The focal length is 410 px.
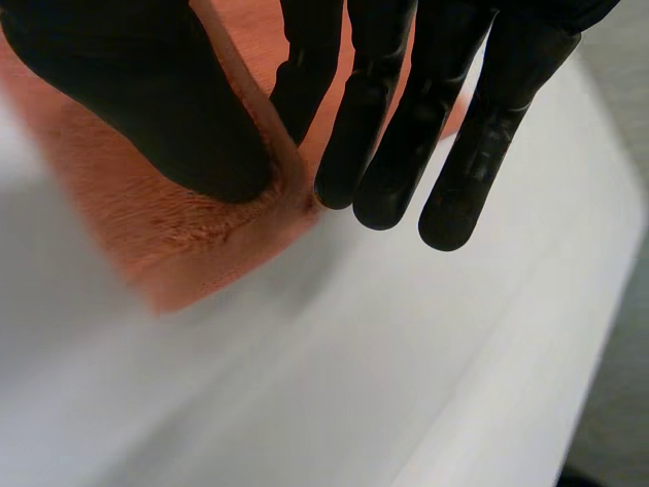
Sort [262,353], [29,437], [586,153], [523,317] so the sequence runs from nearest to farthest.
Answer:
[29,437] < [262,353] < [523,317] < [586,153]

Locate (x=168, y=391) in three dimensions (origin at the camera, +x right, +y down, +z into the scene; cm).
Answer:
(-6.5, 6.1, 16.7)

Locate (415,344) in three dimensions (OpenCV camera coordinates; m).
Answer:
(0.056, 0.062, 0.253)

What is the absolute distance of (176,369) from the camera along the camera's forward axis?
0.561 feet

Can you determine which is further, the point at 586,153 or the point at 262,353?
the point at 586,153

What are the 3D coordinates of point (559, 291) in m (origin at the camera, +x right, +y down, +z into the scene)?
(0.217, 0.045, 0.374)

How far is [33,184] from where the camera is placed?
15.2 centimetres

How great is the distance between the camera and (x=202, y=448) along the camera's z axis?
169mm

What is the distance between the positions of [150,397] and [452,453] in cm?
18.6

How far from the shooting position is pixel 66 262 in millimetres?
156

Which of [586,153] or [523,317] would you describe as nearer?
[523,317]

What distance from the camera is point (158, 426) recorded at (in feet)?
0.53

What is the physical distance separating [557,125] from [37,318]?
1.714 feet

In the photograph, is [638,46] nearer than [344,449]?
No

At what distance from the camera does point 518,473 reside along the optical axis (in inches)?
11.16

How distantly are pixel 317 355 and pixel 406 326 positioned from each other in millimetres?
67

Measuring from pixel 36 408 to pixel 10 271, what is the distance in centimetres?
5.0

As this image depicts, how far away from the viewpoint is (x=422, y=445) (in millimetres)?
239

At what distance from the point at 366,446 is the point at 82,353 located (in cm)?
14.6

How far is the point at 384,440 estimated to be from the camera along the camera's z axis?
0.22 metres

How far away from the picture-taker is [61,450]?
144 millimetres

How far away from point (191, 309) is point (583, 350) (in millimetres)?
365

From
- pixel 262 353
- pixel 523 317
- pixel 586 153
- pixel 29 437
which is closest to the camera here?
pixel 29 437
